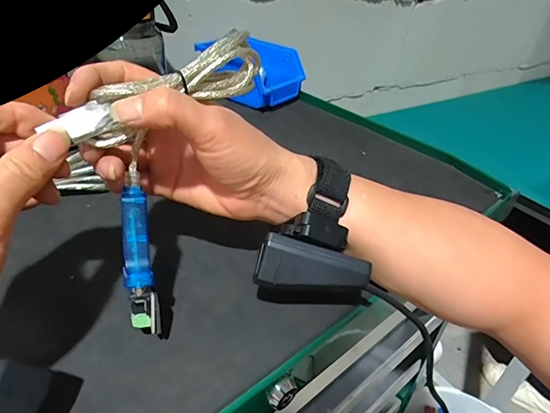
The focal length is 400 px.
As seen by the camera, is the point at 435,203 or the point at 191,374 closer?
the point at 191,374

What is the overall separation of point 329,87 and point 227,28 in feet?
1.037

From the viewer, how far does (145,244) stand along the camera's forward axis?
9.22 inches

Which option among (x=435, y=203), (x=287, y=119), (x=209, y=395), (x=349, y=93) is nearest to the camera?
(x=209, y=395)

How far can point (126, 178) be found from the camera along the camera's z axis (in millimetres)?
239

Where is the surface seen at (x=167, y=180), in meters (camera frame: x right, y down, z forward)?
(-0.073, -0.018, 0.271)

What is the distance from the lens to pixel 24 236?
317mm

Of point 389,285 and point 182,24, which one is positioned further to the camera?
point 182,24

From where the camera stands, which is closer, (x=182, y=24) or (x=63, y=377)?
(x=63, y=377)

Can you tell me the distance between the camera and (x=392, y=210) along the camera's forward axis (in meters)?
0.272

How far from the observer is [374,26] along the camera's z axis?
86.3 cm

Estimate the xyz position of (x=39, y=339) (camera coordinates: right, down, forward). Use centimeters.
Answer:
(-14.5, 8.2, 24.3)

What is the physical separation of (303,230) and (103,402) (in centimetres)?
14.4

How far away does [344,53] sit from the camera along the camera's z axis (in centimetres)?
85.8

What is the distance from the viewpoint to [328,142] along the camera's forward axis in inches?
20.31

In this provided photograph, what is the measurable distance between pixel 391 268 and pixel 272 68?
466 mm

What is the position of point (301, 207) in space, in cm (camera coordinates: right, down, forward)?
(1.8, 0.1, 26.4)

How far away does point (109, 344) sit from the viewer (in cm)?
24.1

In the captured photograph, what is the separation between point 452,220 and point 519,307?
0.071m

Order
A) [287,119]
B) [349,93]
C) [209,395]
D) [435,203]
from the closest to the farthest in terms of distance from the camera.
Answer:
[209,395] → [435,203] → [287,119] → [349,93]

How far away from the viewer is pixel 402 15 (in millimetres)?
912

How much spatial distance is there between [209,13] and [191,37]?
0.049 meters

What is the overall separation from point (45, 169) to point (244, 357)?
0.499 ft
